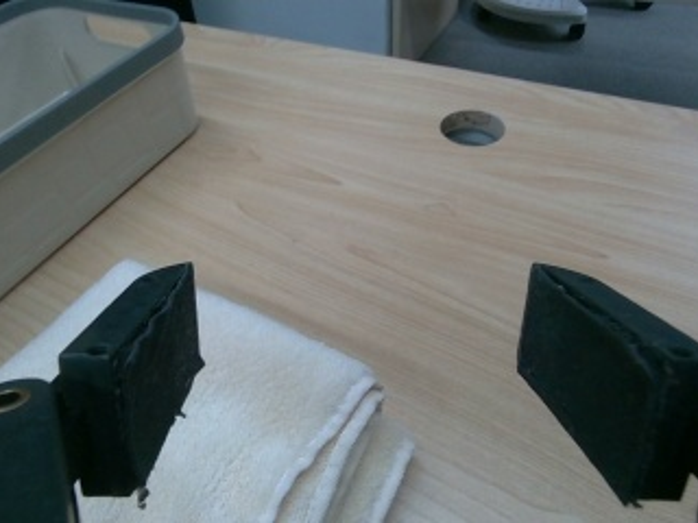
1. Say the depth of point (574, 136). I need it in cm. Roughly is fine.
About 36 centimeters
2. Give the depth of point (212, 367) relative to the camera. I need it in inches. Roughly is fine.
About 8 inches
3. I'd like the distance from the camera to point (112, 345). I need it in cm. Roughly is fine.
About 6 centimeters
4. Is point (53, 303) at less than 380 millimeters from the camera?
Yes
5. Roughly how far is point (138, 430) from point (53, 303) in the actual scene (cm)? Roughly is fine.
About 26 centimeters
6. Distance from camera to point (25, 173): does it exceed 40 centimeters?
No
